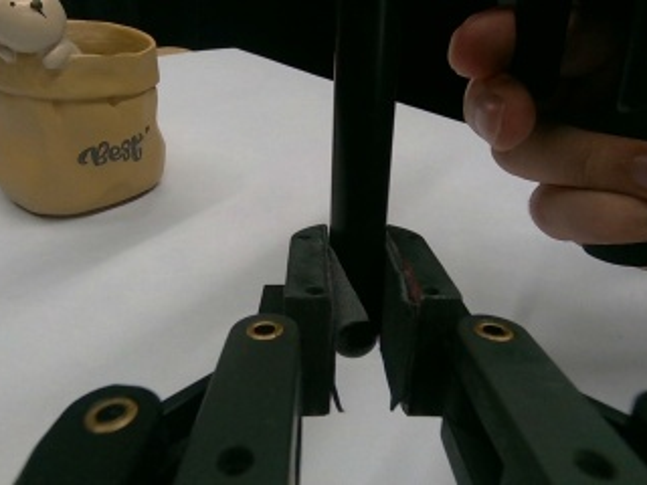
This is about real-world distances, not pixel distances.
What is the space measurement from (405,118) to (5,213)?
0.349 m

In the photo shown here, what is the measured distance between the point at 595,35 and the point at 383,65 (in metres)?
0.101

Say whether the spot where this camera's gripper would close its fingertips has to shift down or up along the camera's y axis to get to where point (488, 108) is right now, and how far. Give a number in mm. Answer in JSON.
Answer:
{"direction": "up", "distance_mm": 43}

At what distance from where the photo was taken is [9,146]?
0.636 feet

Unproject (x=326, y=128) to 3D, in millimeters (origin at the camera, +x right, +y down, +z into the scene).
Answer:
(2, -98, 378)

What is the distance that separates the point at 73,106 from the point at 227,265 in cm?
9.7

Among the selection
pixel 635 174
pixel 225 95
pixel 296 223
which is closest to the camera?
pixel 635 174

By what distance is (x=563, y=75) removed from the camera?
5.72 inches

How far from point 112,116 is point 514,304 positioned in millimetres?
217

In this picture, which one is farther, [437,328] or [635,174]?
[635,174]

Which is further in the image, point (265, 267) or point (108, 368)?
point (265, 267)

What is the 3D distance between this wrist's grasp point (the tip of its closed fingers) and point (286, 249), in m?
0.117

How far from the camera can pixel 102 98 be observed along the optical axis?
194 millimetres

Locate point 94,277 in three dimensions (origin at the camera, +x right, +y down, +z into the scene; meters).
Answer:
(-0.099, 0.015, 0.186)

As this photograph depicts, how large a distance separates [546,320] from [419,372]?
0.563ft

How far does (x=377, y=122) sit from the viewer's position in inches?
2.89

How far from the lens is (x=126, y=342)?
0.162 metres

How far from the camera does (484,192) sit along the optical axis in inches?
12.90

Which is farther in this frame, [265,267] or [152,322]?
[265,267]

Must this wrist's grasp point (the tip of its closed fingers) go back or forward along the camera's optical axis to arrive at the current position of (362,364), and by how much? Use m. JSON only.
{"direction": "forward", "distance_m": 0.061}

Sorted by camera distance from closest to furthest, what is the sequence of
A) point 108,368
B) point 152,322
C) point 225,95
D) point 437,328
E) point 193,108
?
1. point 437,328
2. point 108,368
3. point 152,322
4. point 193,108
5. point 225,95

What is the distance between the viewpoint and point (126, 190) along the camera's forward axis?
0.227m

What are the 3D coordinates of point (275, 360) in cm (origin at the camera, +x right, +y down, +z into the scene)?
(-0.7, 1.7, 6.3)

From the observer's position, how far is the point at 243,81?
1.471ft

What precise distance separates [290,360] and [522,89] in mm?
98

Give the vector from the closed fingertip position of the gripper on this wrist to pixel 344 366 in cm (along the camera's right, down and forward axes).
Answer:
(0.2, 4.1, 6.0)

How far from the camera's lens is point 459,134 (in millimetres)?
426
